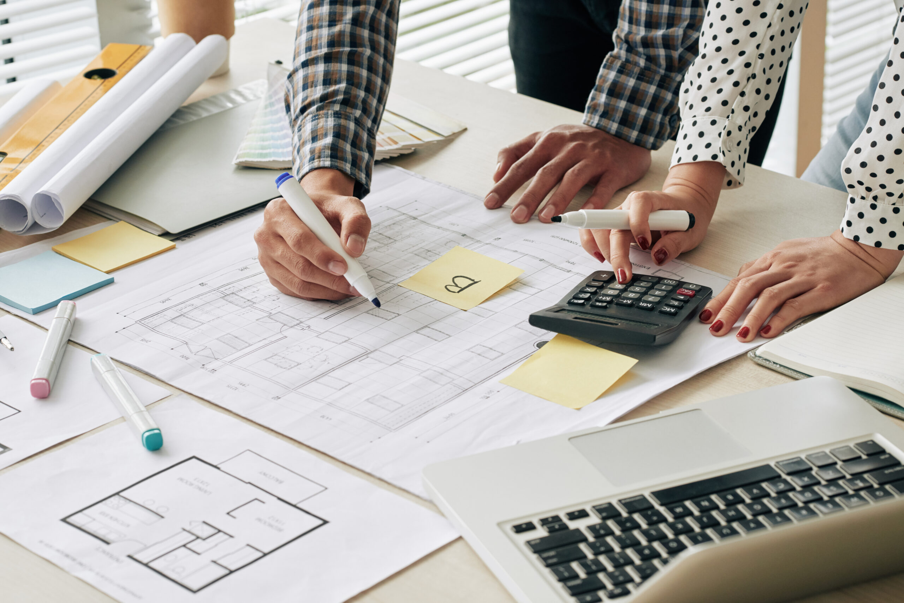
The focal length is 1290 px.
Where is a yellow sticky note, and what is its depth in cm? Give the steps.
Pixel: (569, 372)
Endpoints: (502, 381), (635, 363)
Apparent size = √((635 - 502)² + (381 - 363)²) = 134 px
Physical size ≈ 10.3 cm
Distance = focal length × physical size / apparent size = 1290 × 10.3 / 134 = 99.2 cm
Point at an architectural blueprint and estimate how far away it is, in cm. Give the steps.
Pixel: (390, 348)
Endpoints: (73, 334), (747, 348)
Apparent size = √((747 - 73)² + (348 - 334)²) = 674 px
Physical size ≈ 54.0 cm
Distance = focal length × physical size / apparent size = 1290 × 54.0 / 674 = 103.4 cm
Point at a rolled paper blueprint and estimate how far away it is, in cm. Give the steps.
Pixel: (126, 134)
Endpoints: (37, 221), (225, 39)
Apparent size = √((225 - 37)² + (221 - 39)²) = 262 px
Physical size ≈ 26.3 cm
Distance = focal length × physical size / apparent size = 1290 × 26.3 / 262 = 129.5 cm
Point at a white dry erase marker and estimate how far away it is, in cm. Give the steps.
Pixel: (623, 218)
Endpoints: (552, 218), (693, 220)
Apparent size = √((693 - 552)² + (220 - 218)²) = 141 px
Physical size ≈ 12.2 cm
Distance = focal length × physical size / apparent size = 1290 × 12.2 / 141 = 111.6 cm
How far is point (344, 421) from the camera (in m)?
0.938
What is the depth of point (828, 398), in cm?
90.7
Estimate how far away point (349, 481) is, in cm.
88.2
